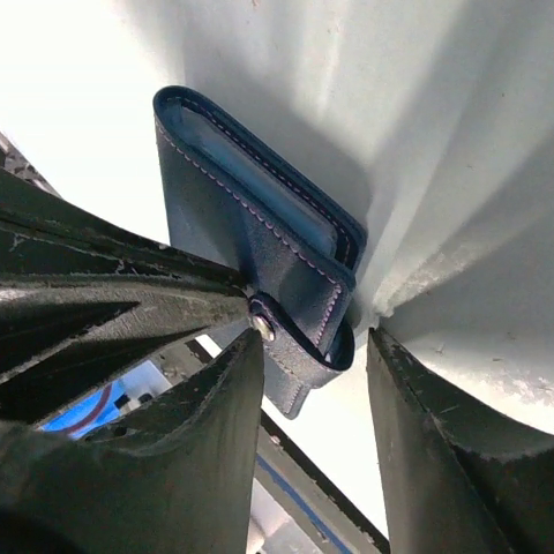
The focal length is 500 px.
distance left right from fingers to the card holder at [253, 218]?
Left 0.6 inches
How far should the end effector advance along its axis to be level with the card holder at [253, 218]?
~0.5 inches
